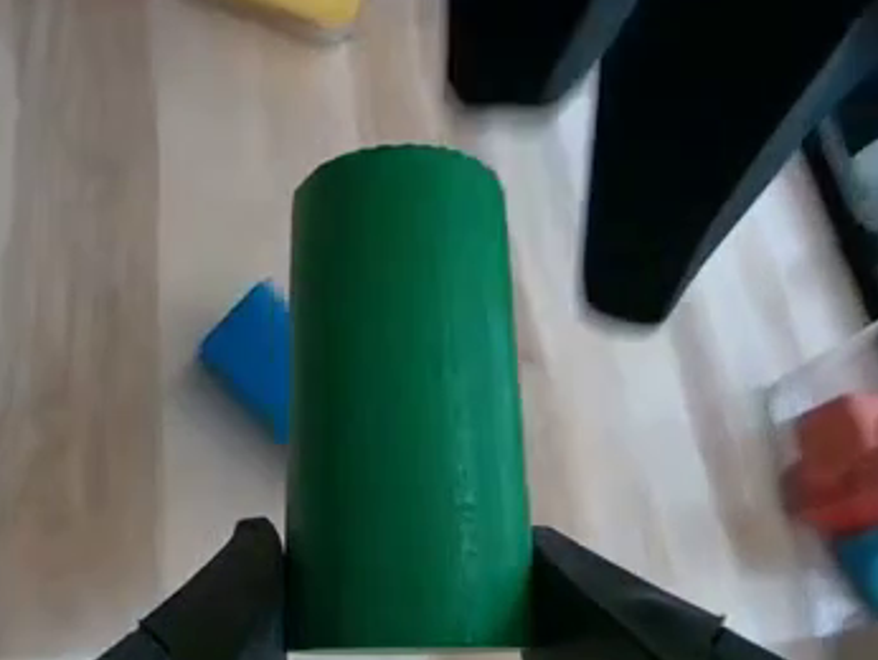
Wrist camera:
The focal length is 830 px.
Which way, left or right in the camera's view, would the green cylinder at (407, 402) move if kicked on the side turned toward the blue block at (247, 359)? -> Right
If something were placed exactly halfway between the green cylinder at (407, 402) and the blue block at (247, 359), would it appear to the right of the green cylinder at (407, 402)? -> No
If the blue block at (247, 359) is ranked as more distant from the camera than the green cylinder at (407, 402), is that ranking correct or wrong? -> Correct
